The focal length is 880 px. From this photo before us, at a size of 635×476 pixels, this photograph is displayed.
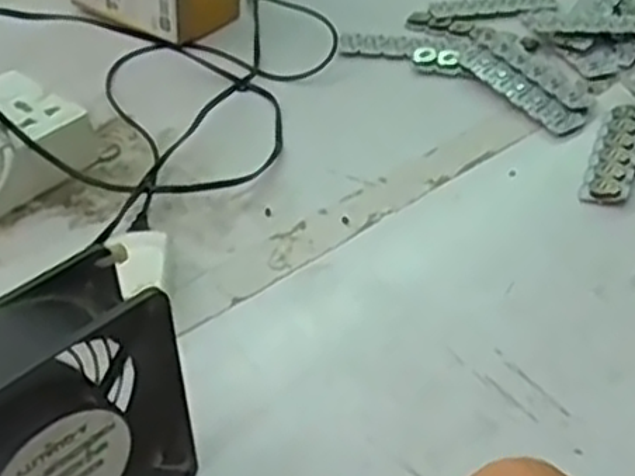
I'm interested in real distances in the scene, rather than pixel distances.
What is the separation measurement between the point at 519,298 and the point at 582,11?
0.326 metres

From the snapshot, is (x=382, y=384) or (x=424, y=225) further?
(x=424, y=225)

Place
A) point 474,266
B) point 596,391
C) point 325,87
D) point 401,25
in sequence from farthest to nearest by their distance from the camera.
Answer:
1. point 401,25
2. point 325,87
3. point 474,266
4. point 596,391

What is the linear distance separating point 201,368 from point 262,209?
13.5cm

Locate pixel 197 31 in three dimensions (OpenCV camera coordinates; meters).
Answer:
(-0.096, -0.166, 0.703)

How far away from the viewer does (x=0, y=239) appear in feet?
1.726

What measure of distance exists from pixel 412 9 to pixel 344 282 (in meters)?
0.339

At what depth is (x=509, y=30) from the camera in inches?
27.54

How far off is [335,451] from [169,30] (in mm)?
406

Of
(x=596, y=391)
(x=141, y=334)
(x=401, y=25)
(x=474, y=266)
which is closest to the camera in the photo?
(x=141, y=334)

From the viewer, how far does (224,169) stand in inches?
22.47

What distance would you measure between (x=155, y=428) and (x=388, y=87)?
14.04 inches

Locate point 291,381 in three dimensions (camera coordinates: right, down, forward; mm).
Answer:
(-13, 70, 432)

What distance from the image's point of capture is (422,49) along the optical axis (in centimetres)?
67.1

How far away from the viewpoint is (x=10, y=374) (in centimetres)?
30.4

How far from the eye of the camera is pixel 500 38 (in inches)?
26.35

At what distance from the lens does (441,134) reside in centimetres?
60.1

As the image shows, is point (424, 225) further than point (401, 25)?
No

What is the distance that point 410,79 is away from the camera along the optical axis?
0.655 metres

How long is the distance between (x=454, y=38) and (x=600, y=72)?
0.376 feet

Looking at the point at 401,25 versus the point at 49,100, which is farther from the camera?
the point at 401,25

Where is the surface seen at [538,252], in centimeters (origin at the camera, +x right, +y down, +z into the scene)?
(12.8, 0.8, 51.0)

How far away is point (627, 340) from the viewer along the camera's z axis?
458mm
